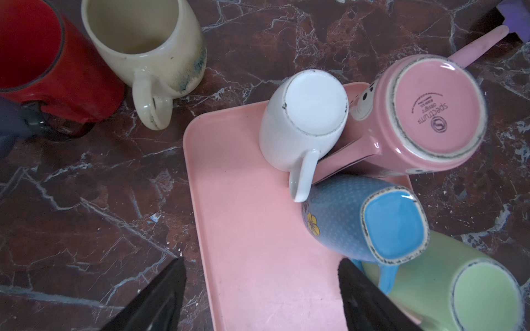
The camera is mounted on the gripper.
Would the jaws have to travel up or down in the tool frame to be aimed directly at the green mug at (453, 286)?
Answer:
Move down.
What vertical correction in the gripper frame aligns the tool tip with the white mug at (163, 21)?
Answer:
Go 13 cm up.
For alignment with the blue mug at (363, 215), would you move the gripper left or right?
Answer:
That's right.
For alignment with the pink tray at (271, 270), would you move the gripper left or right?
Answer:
That's right.
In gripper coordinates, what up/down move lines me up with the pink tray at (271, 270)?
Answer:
Go 12 cm down.
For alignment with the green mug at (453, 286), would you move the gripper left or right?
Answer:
That's right.
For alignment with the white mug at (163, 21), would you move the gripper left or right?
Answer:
That's left.
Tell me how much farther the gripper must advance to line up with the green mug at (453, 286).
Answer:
Around 2 cm forward.
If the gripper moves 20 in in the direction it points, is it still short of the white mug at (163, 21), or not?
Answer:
No.
